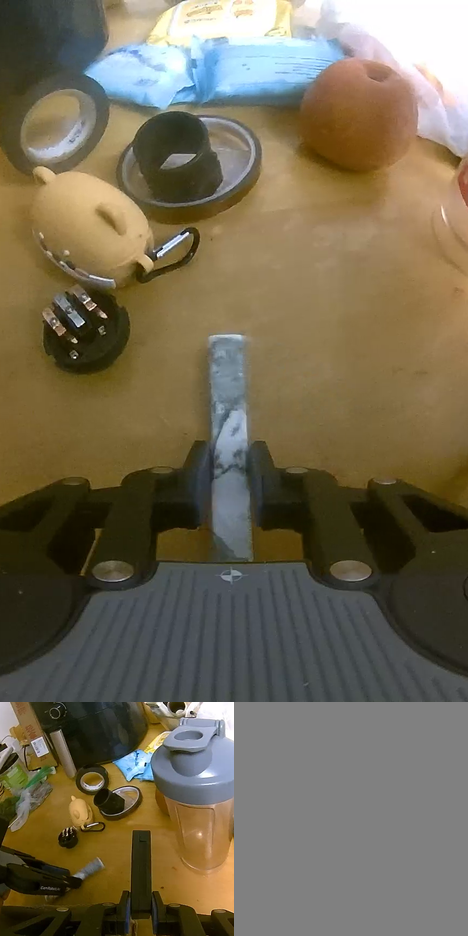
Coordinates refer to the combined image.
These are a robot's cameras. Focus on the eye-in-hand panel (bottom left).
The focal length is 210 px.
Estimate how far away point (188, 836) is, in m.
0.231
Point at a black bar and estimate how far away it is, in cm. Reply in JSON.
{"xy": [141, 864], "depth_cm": 14.0}
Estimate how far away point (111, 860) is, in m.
0.353
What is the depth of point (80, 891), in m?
0.333
